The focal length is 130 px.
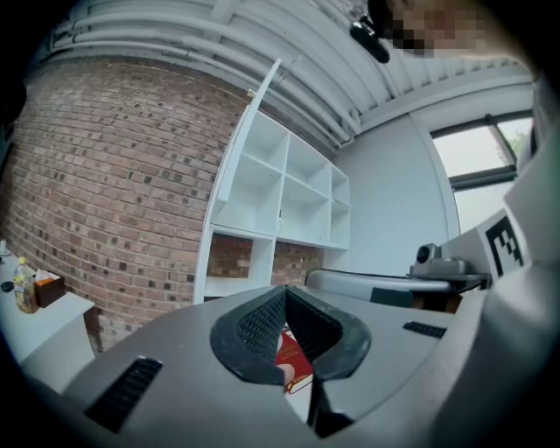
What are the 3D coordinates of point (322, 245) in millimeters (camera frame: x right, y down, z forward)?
(250, 151, 803)

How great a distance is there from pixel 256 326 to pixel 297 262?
40.04 inches

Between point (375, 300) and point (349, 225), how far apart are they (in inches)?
41.90

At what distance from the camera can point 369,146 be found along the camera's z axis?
50.02 inches

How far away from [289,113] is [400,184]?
1309 mm

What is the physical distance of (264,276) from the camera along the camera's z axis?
56.4 centimetres

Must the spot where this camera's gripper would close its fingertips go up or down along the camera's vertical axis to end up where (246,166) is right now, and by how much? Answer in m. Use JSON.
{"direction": "up", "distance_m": 0.318}

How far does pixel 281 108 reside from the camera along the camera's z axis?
112.2 centimetres

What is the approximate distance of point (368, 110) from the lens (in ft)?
3.892

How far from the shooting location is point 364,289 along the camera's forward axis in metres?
0.070

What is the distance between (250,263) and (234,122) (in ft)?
3.311

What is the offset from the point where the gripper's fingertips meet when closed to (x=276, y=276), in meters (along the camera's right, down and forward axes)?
(-0.056, 0.348, 0.799)

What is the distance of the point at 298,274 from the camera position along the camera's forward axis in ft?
3.404

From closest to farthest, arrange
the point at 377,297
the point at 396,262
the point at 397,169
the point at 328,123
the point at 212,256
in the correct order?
the point at 377,297 → the point at 212,256 → the point at 396,262 → the point at 397,169 → the point at 328,123

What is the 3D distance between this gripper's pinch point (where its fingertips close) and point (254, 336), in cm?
5.5

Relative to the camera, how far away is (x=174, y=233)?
22.71 inches

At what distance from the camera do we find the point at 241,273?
30.19 inches

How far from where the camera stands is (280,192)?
2.064ft

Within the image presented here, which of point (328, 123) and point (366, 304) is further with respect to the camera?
point (328, 123)

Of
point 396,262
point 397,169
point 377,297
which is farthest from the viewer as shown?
point 397,169

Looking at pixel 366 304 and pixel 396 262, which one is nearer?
pixel 366 304

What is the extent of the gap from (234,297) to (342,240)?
3.507 ft

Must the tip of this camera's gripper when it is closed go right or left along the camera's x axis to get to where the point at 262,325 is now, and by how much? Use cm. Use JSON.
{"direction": "left", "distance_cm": 2.1}

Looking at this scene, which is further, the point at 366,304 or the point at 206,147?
the point at 206,147

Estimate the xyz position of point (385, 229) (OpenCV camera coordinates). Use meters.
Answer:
(0.900, 0.072, 0.986)

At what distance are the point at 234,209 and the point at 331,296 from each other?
70.4 centimetres

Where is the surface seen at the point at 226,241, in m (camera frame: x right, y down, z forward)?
(-0.332, 0.115, 0.736)
